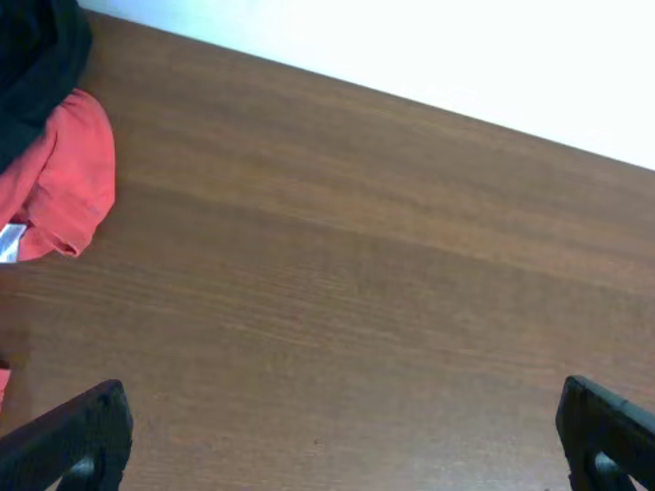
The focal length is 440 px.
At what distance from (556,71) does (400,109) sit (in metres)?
0.141

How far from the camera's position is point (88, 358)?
327 mm

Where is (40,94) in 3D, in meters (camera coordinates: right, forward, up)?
(-0.204, 0.322, 0.107)

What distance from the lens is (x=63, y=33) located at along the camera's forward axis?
0.351 meters

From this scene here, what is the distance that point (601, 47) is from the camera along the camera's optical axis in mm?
338

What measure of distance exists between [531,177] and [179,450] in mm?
401

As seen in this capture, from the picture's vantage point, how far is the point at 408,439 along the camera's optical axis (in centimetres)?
35.3

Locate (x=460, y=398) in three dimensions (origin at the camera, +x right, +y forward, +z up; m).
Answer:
(0.113, 0.370, -0.130)

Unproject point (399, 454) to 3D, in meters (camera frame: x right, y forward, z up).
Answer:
(0.057, 0.349, -0.167)

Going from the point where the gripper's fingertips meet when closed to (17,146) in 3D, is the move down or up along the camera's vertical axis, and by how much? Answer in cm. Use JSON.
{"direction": "up", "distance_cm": 10.0}

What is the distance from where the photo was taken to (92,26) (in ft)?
1.301

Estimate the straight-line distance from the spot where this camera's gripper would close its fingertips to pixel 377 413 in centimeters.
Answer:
28.0

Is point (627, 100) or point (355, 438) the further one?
point (627, 100)

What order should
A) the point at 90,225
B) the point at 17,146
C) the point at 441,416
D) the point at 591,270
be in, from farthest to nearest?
the point at 591,270, the point at 441,416, the point at 90,225, the point at 17,146

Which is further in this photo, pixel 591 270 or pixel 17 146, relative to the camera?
pixel 591 270

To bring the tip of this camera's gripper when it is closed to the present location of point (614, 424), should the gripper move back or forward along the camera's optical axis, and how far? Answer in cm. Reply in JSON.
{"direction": "back", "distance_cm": 2.2}

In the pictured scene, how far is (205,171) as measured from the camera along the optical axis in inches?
14.99

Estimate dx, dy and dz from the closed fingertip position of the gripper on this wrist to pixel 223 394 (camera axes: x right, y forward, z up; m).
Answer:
(-0.082, 0.242, -0.079)

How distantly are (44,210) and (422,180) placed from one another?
0.308m

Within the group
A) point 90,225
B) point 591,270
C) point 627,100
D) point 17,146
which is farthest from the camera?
point 591,270

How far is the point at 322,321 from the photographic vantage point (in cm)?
36.5

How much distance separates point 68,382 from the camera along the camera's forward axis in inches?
12.61

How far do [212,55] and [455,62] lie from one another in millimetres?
220

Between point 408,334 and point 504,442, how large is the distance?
4.79 inches

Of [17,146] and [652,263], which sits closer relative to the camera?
[17,146]

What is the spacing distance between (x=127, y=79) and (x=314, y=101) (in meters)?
0.163

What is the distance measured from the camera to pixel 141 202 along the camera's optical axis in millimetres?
364
